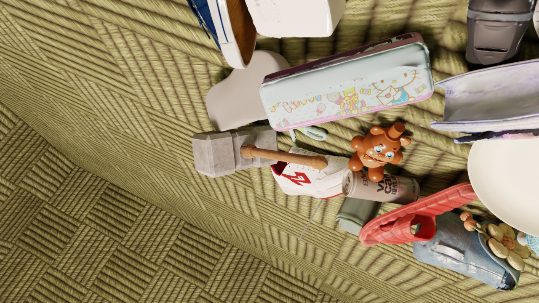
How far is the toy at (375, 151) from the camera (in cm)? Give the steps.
Edges: (350, 141), (411, 141)
Actual span across the line of sight: about 10.1 cm
Apparent span = 411 - 350 = 61 px
Focal length: about 390 px
Distance from the camera = focal length * actual span / apparent span = 390 * 10.1 / 61 = 64.6 cm
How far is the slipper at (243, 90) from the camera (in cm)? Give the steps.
Edges: (212, 125), (287, 61)
Actual span across the line of sight: about 17.5 cm
Apparent span = sqrt((287 - 212)^2 + (125 - 61)^2) = 99 px
Distance from the camera = focal length * actual span / apparent span = 390 * 17.5 / 99 = 68.9 cm
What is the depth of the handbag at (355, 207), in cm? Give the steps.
Edges: (343, 176), (379, 210)
Actual span across the line of sight: about 10.2 cm
Apparent span = sqrt((379 - 343)^2 + (210 - 176)^2) = 50 px
Distance from the camera = focal length * actual span / apparent span = 390 * 10.2 / 50 = 79.6 cm
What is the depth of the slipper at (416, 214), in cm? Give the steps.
Edges: (361, 243), (477, 196)
Actual span across the line of sight: about 22.5 cm
Apparent span = sqrt((477 - 361)^2 + (243 - 196)^2) = 125 px
Distance from the camera = focal length * actual span / apparent span = 390 * 22.5 / 125 = 70.2 cm
